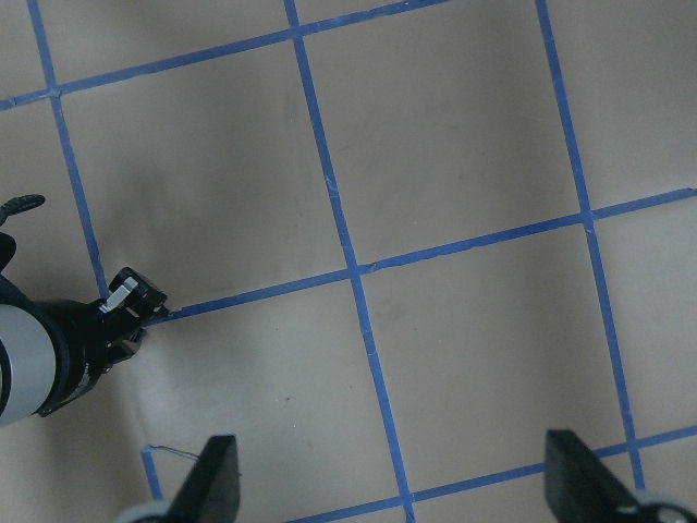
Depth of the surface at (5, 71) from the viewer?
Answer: Maybe 19.2 inches.
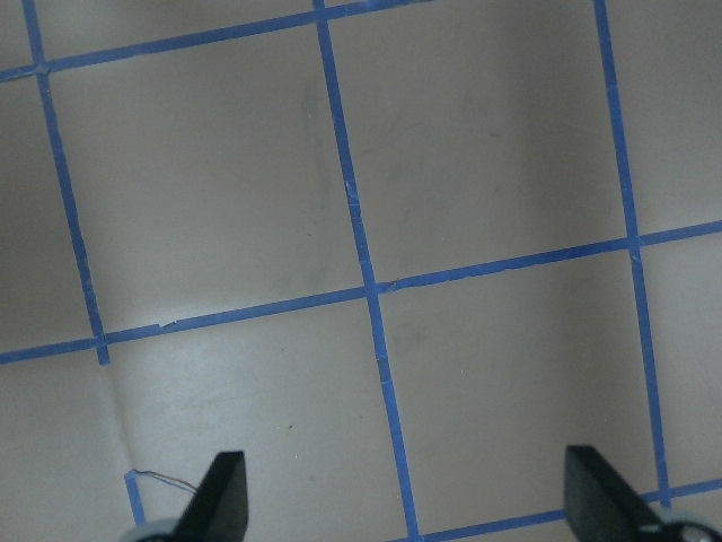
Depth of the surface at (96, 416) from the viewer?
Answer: Maybe 18.7 inches.
